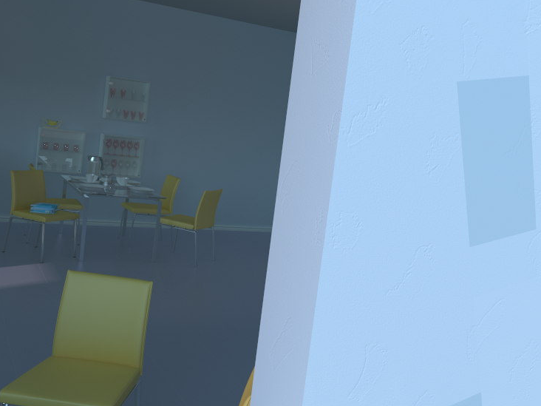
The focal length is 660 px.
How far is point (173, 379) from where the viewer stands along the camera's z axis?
3453mm

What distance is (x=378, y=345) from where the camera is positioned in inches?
47.4

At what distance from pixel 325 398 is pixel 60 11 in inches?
258

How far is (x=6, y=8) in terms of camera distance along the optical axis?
21.8ft

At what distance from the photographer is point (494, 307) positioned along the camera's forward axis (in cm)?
132

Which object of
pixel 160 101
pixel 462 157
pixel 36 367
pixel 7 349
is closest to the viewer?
pixel 462 157

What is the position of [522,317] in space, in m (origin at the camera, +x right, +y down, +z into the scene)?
(0.53, 0.24, 1.36)

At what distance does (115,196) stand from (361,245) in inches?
193

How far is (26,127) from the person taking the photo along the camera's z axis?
22.7 feet

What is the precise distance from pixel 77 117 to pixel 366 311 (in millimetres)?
6424

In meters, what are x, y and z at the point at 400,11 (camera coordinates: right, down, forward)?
(0.22, -0.33, 1.11)

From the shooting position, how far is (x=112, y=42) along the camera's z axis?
7.12 m

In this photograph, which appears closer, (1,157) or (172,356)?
(172,356)

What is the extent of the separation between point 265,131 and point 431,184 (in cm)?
693

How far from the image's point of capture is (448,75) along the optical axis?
1.17 m

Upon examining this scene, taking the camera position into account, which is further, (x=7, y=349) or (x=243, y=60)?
(x=243, y=60)

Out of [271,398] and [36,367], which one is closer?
[271,398]

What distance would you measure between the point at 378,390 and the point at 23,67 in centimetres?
644

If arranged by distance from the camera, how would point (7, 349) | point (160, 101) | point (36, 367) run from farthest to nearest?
1. point (160, 101)
2. point (7, 349)
3. point (36, 367)

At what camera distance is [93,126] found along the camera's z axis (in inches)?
283

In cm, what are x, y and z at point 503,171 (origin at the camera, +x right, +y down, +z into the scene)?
(46, -6, 127)

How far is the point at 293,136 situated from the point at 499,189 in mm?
421

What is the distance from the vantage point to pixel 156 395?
3249 millimetres
